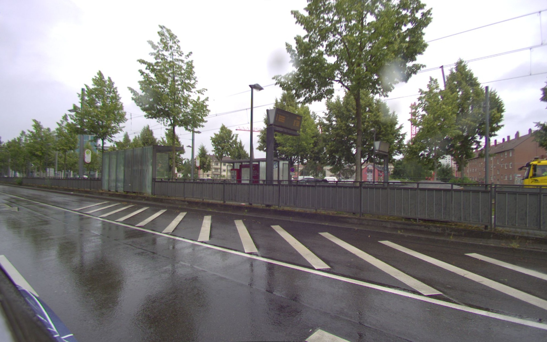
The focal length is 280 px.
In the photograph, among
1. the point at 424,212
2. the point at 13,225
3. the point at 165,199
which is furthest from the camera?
the point at 165,199

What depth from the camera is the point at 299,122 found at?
37.1 feet

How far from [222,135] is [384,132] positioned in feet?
53.2

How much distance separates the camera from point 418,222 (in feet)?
22.2

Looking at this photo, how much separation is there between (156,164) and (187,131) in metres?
2.45

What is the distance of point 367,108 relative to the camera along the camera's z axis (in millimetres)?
29238

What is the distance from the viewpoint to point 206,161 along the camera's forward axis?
51.9 metres

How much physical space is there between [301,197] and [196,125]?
7.92 metres

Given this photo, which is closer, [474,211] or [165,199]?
[474,211]

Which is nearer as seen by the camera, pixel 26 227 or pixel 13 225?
pixel 26 227

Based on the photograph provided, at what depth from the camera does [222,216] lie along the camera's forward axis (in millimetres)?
10307

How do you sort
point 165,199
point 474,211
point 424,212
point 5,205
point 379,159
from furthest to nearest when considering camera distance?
point 379,159 → point 5,205 → point 165,199 → point 424,212 → point 474,211

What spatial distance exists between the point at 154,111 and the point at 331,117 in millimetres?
23009

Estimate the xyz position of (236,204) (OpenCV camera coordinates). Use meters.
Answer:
(-1.31, 1.32, 11.29)

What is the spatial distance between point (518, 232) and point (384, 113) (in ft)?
88.9

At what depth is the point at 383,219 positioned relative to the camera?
7254 mm

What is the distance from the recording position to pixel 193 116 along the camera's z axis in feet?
47.2

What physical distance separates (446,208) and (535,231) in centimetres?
154

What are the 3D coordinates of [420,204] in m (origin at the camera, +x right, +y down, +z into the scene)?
(3.60, 0.81, 6.78)

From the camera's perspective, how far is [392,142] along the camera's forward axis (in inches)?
1146

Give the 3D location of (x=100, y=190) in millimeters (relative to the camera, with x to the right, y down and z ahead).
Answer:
(-11892, 1418, 19994)

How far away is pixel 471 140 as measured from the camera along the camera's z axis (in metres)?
26.2

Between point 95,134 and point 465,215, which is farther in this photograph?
point 95,134
